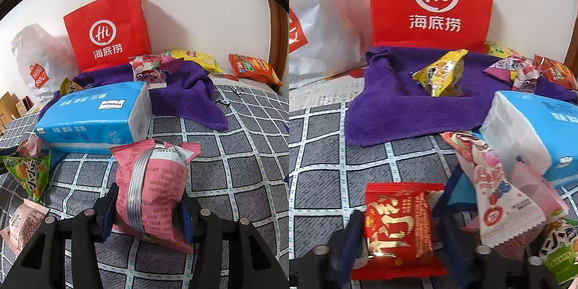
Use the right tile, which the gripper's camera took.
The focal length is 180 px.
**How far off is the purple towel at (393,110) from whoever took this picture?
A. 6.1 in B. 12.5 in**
A

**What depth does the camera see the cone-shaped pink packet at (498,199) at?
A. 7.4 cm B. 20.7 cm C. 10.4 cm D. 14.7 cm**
C

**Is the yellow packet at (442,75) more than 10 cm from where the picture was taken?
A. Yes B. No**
A

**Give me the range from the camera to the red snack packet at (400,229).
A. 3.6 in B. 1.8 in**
A

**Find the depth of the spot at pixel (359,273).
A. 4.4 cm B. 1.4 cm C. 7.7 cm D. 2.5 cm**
C

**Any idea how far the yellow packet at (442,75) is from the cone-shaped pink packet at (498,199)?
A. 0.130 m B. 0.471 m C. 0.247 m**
A

